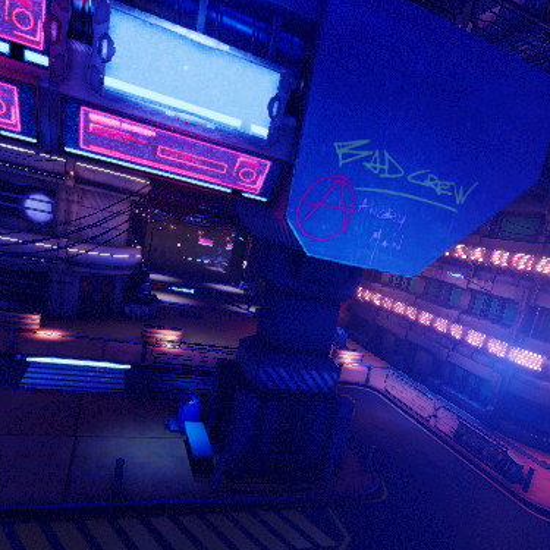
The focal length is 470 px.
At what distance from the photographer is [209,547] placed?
11.2 meters

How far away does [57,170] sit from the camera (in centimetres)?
2871

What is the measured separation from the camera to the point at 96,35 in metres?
9.88

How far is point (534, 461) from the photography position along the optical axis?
64.1 feet

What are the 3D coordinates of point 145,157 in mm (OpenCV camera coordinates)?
(-2752, -2478, 11559)

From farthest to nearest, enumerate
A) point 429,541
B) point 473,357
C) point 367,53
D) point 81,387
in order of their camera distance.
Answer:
point 473,357 → point 81,387 → point 429,541 → point 367,53

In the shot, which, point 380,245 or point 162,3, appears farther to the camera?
point 380,245

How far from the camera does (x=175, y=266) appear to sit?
6948 cm

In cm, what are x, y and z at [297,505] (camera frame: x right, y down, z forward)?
(69, 714, 1362)

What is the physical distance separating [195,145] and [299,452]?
389 inches

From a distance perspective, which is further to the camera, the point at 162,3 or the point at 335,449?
the point at 335,449

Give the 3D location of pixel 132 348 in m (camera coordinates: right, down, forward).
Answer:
(-7.54, 4.21, 26.55)

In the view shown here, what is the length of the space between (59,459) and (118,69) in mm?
10610

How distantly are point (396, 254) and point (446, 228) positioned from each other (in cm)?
168

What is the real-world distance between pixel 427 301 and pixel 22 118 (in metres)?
26.2

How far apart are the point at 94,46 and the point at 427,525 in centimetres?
1485

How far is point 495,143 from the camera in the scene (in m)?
12.8

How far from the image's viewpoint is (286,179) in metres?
12.0

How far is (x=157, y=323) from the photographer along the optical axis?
110 feet

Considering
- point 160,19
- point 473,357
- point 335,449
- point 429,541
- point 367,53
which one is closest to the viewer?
point 160,19

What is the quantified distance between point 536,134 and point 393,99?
15.3 ft

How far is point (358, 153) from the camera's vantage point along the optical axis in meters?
11.8
